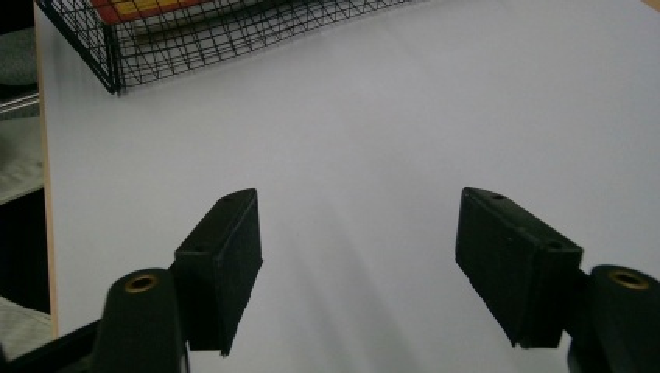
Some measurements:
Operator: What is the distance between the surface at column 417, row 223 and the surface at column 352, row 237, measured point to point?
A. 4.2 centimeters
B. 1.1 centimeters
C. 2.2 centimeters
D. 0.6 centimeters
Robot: A
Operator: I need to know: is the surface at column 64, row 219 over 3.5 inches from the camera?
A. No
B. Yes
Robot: B
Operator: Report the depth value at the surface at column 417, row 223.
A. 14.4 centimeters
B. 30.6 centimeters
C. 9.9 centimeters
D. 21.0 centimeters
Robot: D
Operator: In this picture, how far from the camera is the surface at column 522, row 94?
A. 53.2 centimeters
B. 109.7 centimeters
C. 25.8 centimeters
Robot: C
